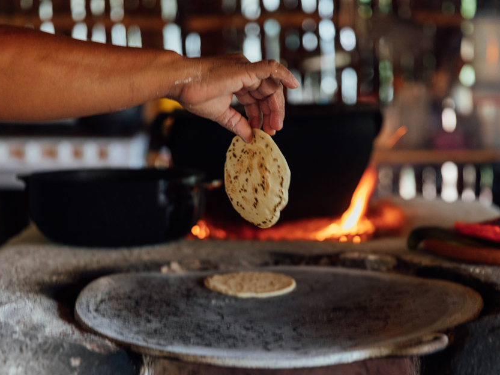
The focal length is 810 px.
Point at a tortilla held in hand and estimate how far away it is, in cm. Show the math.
Location: (257, 178)
Opposite edges: (254, 129), (265, 228)
Size in the image = sqrt((265 - 254)^2 + (228 - 129)^2) = 100 px
True size: about 13.8 cm
Distance from the camera = focal length * true size / size in the image = 810 * 13.8 / 100 = 111.8 cm
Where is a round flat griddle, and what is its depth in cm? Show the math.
Location: (277, 321)
Opposite edges: (78, 318), (478, 312)
Size in the image = sqrt((478 - 78)^2 + (318 - 312)^2) = 400 px
True size: about 51.7 cm
Distance from the camera = focal length * true size / size in the image = 810 * 51.7 / 400 = 104.7 cm
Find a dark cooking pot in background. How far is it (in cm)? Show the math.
Location: (302, 145)
Opposite edges: (151, 145), (369, 156)
Size in the image = sqrt((369 - 151)^2 + (156 - 145)^2) = 218 px
True size: about 38.2 cm
Distance from the camera = focal length * true size / size in the image = 810 * 38.2 / 218 = 141.9 cm
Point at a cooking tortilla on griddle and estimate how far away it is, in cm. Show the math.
Location: (251, 283)
Opposite edges: (203, 281), (295, 285)
Size in the image = sqrt((295 - 203)^2 + (285 - 281)^2) = 92 px
True size: about 13.0 cm
Distance from the camera = focal length * true size / size in the image = 810 * 13.0 / 92 = 114.5 cm
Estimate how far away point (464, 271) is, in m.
1.162
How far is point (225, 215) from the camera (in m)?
1.472
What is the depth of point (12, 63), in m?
0.930
